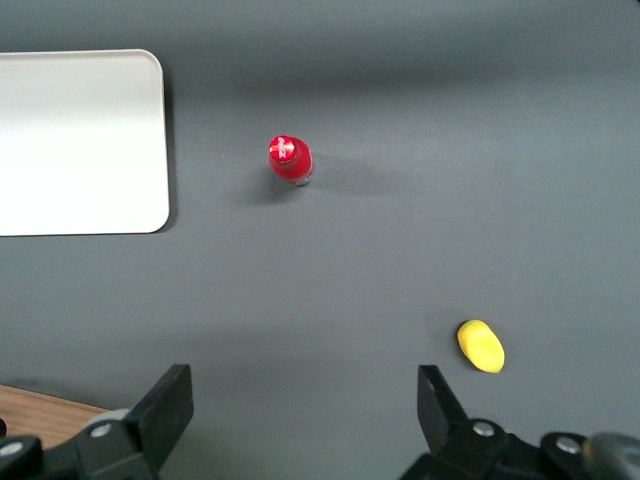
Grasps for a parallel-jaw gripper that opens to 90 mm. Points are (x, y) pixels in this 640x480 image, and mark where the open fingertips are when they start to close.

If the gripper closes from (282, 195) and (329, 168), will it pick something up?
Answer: No

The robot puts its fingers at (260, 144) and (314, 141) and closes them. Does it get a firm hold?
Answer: Yes

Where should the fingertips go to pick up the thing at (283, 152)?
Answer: [[267, 172], [312, 142]]

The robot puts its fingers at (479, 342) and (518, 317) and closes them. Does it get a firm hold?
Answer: No

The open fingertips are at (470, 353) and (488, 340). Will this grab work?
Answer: No

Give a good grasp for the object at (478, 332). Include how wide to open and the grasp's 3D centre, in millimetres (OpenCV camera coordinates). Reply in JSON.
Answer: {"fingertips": [[458, 357], [496, 330]], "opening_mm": 72, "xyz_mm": [235, 159, 591]}

